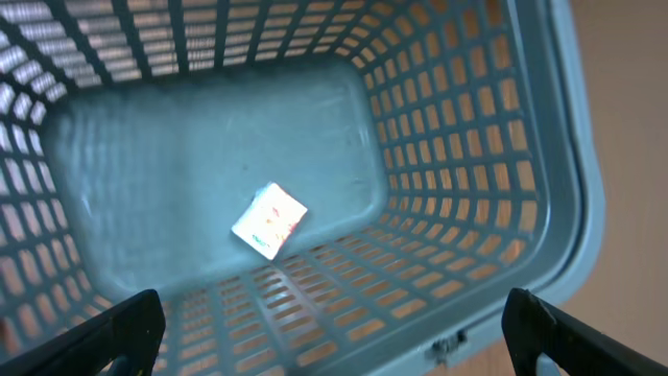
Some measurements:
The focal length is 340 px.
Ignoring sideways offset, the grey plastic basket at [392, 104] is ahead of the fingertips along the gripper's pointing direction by 34.3 centimeters.
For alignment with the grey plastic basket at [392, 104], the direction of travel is right.
